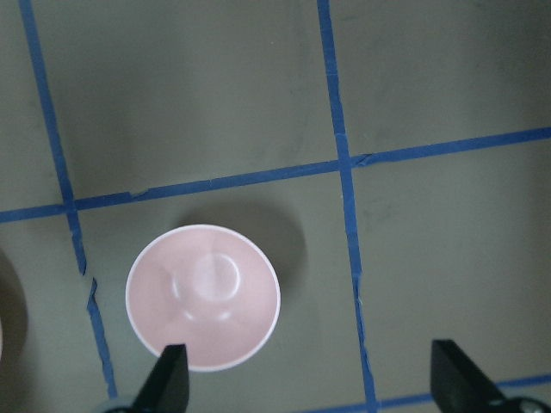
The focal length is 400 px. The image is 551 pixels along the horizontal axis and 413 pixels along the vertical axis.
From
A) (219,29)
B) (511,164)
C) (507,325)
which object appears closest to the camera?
(219,29)

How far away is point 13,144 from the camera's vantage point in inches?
13.33

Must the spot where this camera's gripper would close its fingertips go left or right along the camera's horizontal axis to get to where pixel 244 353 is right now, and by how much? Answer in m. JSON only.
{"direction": "left", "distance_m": 0.039}

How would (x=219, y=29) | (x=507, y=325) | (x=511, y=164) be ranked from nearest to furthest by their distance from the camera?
(x=219, y=29) < (x=511, y=164) < (x=507, y=325)

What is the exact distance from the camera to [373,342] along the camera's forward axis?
1.226 ft

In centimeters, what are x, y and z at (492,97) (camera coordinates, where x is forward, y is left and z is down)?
(33.9, -18.4, -9.4)

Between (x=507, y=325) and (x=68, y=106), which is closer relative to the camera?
(x=68, y=106)

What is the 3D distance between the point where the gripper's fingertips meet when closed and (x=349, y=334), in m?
0.227

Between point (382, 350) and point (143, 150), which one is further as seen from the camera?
point (382, 350)

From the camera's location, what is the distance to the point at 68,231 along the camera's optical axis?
0.352 metres

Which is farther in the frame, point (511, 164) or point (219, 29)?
point (511, 164)

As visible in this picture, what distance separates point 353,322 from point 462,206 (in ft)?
0.471

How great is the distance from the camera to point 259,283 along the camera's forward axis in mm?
338

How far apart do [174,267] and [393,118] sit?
8.93 inches

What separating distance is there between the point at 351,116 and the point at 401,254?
131 mm

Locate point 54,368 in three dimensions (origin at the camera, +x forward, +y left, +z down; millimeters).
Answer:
(372, 208, 151)

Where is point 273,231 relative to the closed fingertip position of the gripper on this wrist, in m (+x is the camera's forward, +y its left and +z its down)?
(0.196, 0.015, -0.037)

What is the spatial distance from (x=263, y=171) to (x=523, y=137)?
22.8 centimetres

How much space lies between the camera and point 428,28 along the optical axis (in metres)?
0.329

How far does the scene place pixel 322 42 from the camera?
33.0 centimetres

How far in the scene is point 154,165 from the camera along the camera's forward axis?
34.4cm

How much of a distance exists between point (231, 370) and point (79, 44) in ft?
1.039

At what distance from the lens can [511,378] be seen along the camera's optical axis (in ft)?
1.253

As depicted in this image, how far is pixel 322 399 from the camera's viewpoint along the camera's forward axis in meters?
0.383

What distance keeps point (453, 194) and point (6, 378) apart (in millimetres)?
444

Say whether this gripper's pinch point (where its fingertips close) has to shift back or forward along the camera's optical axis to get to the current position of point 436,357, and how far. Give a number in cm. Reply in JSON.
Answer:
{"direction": "back", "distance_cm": 2.0}

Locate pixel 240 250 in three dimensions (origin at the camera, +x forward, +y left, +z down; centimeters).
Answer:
(33.4, 3.0, 3.6)
